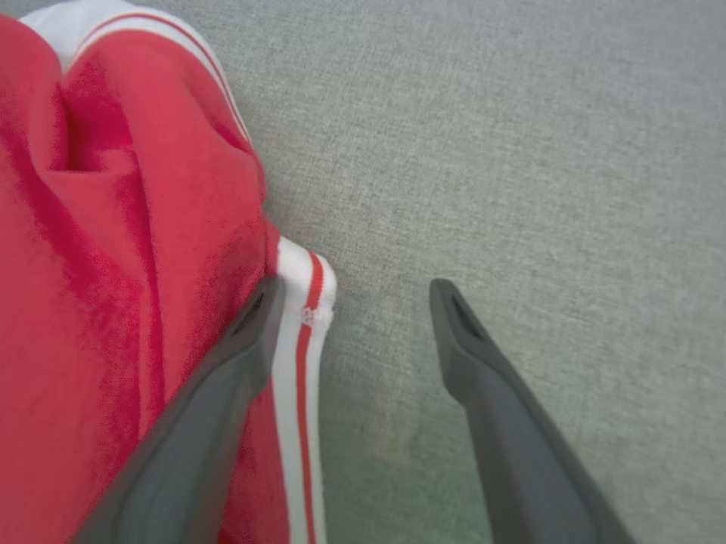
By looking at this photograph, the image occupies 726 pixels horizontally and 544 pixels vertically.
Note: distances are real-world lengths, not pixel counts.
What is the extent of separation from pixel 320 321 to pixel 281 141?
2.87 inches

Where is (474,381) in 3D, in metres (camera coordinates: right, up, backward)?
(0.023, -0.023, -0.077)

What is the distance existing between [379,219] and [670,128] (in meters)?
0.122

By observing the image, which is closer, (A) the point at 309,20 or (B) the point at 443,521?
(B) the point at 443,521

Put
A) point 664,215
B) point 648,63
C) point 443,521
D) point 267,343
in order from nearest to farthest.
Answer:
point 267,343 < point 443,521 < point 664,215 < point 648,63

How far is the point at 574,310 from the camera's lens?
0.121 metres

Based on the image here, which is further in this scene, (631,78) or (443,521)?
(631,78)

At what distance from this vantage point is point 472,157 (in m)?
0.136

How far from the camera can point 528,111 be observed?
142mm

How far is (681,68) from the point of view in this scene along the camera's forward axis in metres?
0.150

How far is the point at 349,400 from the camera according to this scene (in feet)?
0.380

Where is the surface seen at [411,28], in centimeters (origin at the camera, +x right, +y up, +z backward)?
(2.1, 10.5, -15.6)

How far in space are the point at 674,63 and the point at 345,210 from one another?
156 mm

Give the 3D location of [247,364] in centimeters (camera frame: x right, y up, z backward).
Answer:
(-2.4, -2.0, -7.8)

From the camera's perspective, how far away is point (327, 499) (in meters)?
0.110

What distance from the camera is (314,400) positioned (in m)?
0.109

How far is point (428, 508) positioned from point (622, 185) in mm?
129

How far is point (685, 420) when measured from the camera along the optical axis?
11.3cm

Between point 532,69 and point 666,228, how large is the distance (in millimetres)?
81

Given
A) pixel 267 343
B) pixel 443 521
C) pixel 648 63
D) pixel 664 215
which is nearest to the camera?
pixel 267 343

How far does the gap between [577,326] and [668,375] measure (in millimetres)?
33

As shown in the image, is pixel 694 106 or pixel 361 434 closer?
pixel 361 434

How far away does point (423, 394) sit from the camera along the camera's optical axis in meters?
0.115
